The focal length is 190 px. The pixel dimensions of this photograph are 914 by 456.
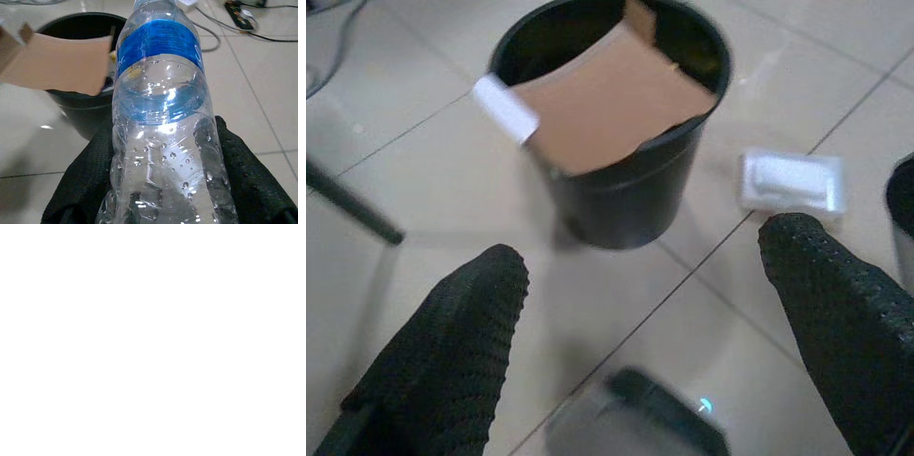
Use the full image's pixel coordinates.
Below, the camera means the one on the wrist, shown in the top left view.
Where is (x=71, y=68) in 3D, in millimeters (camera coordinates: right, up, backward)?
(-144, 77, -347)

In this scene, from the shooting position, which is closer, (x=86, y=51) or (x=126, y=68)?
(x=126, y=68)

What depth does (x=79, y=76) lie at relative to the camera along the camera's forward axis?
0.338 metres

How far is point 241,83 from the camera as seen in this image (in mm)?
733

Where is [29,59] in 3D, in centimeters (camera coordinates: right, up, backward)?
(-21.7, 9.2, -34.1)

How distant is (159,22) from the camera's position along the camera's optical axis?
0.094m

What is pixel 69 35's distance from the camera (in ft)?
1.493

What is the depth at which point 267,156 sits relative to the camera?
0.577 meters

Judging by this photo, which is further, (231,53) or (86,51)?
(231,53)

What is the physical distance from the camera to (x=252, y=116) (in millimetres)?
653

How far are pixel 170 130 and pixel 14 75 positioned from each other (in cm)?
34.2

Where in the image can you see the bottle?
(160, 117)

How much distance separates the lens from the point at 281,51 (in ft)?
2.799

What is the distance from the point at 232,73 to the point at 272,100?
17.7 centimetres

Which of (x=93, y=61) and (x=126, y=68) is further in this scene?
(x=93, y=61)

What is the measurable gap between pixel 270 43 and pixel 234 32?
0.170 metres

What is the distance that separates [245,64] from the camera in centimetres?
79.0

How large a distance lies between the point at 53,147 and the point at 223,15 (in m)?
0.984
